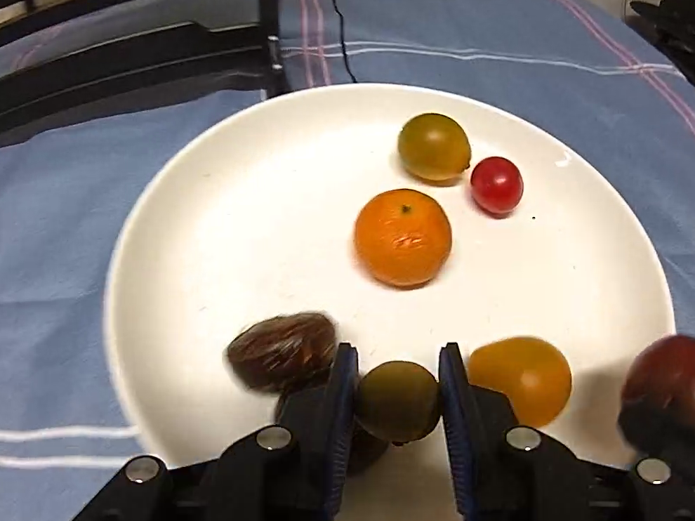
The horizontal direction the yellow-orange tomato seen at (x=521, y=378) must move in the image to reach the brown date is left.
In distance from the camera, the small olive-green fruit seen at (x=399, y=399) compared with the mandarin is closer.
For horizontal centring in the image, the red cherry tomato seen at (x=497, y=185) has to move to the left.
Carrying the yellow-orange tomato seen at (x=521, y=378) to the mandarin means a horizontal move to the left in the frame.
